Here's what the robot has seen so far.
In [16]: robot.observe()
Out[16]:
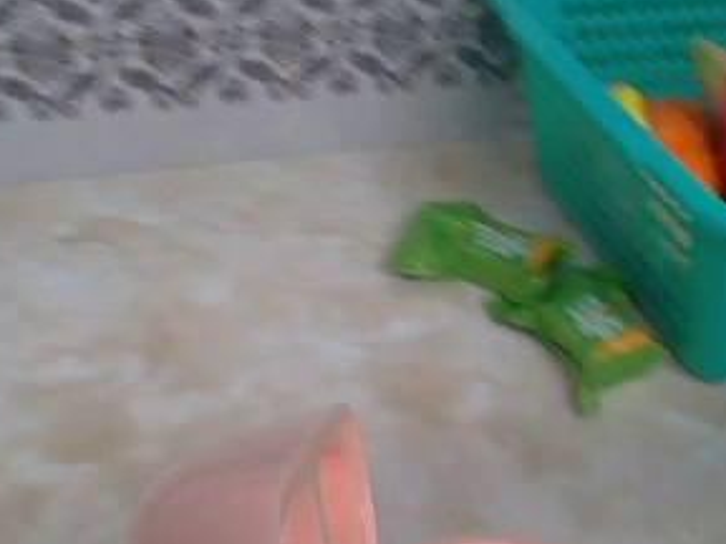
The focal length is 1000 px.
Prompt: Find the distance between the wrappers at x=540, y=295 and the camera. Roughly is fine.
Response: 46 centimetres

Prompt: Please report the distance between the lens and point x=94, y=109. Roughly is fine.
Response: 54 centimetres

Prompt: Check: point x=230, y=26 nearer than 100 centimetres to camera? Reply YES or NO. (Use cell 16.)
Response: YES

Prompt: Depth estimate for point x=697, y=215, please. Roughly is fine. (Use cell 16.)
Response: 34 centimetres

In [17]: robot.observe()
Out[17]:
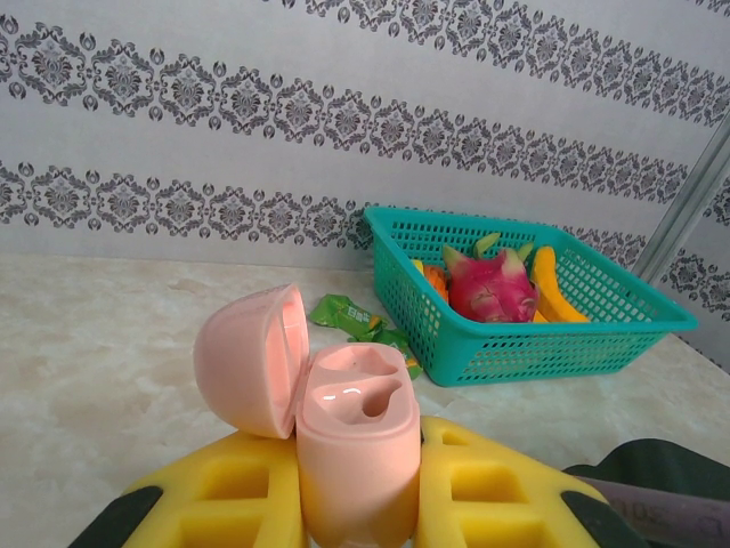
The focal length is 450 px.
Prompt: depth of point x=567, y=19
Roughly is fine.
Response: 55 centimetres

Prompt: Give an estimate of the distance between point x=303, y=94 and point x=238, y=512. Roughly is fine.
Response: 51 centimetres

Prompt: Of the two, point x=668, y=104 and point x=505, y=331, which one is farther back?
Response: point x=668, y=104

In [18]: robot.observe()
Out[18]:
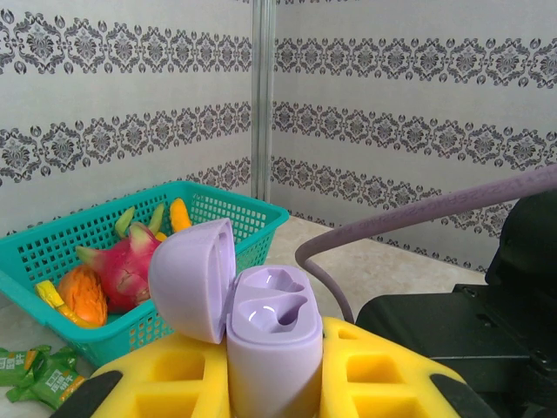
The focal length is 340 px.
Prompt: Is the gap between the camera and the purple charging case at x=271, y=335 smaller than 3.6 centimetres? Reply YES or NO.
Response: NO

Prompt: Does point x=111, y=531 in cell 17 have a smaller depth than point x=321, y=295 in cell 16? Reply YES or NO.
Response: YES

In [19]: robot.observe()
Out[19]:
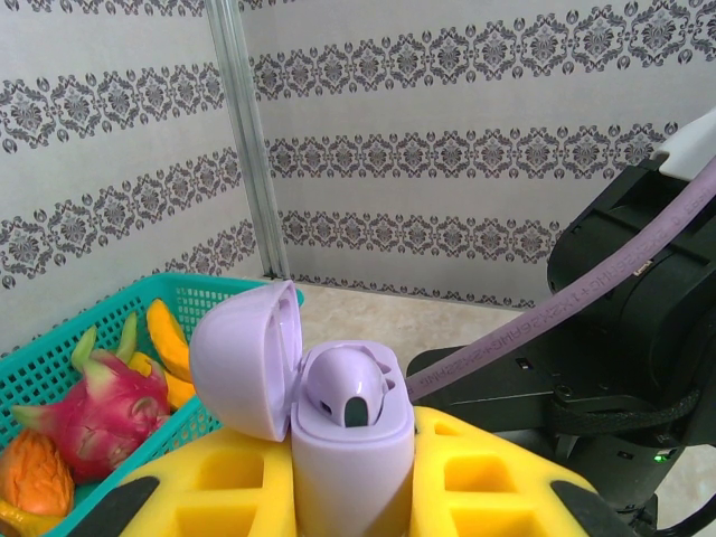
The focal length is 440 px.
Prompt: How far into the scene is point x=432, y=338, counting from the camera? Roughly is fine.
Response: 59 centimetres

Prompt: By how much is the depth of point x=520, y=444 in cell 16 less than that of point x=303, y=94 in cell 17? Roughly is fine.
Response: 11 centimetres

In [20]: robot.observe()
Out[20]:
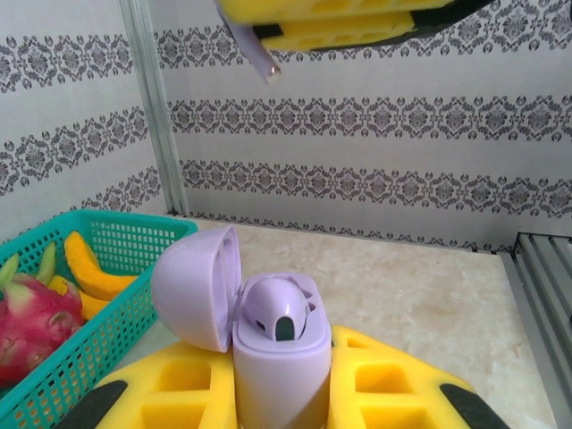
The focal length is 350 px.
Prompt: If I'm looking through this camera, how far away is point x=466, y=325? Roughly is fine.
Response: 45 centimetres

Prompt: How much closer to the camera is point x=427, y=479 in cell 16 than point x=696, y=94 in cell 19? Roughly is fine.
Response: 12 centimetres

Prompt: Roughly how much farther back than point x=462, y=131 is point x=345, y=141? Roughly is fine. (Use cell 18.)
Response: 13 centimetres

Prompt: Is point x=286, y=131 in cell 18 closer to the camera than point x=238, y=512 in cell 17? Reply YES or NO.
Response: NO

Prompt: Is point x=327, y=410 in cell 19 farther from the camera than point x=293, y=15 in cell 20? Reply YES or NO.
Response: NO

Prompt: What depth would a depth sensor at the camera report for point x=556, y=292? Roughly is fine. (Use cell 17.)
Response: 58 centimetres

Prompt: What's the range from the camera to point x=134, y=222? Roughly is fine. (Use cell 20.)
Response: 56 centimetres

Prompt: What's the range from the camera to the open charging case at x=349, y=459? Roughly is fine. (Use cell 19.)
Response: 6 centimetres

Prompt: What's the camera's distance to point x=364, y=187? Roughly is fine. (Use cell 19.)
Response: 74 centimetres

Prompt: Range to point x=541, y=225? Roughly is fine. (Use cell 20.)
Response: 61 centimetres

